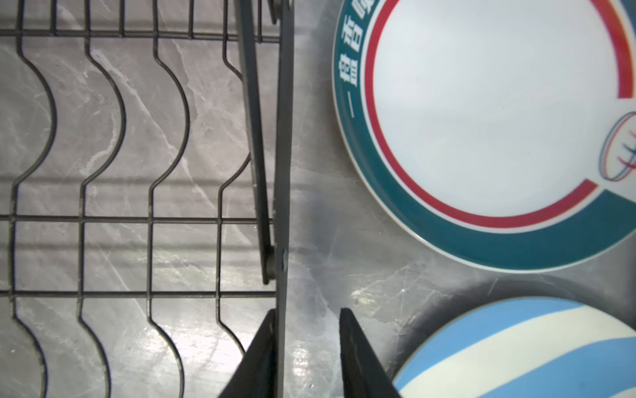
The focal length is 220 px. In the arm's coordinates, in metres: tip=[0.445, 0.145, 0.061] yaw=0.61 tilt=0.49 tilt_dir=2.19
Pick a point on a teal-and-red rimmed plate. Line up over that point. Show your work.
Teal-and-red rimmed plate: pixel (484, 101)
Where the gripper would land: (308, 280)
Error right in the picture ≈ 0.108 m
Error up in the picture ≈ 0.104 m
Picture right, in the arm's axes = (cos(yaw), sin(yaw)) = (cos(0.61), sin(0.61)) = (0.820, 0.573)
Picture up, in the arm's axes = (-sin(yaw), cos(yaw)) = (-0.573, 0.820)
Move = error right × picture right + error up × picture up = 0.108 × (0.820, 0.573) + 0.104 × (-0.573, 0.820) = (0.029, 0.147) m
Target = tip + move = (0.445, 0.145) + (0.029, 0.147) = (0.474, 0.292) m
Length of the move = √(0.029² + 0.147²) = 0.150 m
Already lined up (within 0.02 m)? 0.150 ≥ 0.02, so no
